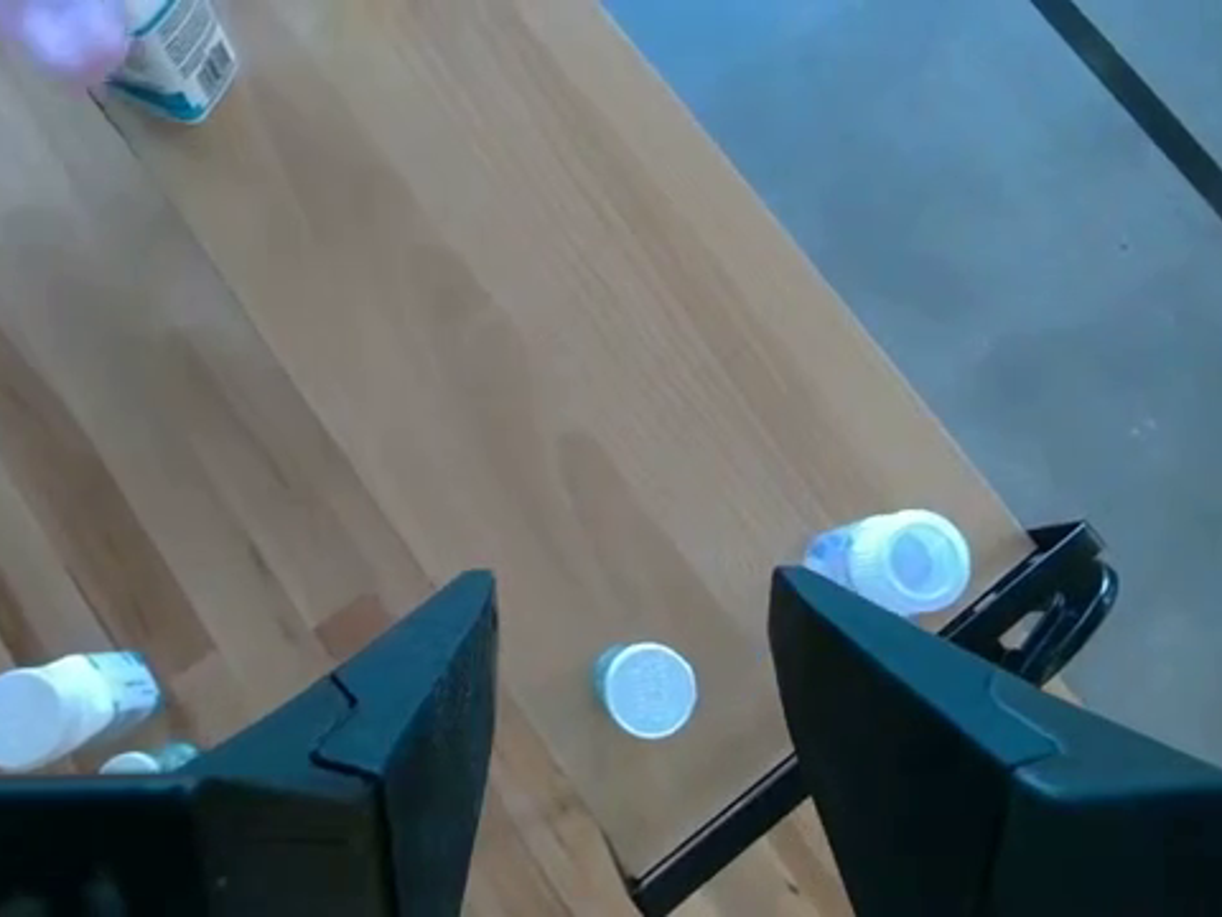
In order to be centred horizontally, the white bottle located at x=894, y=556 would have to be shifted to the left.
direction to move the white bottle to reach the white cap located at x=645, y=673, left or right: left
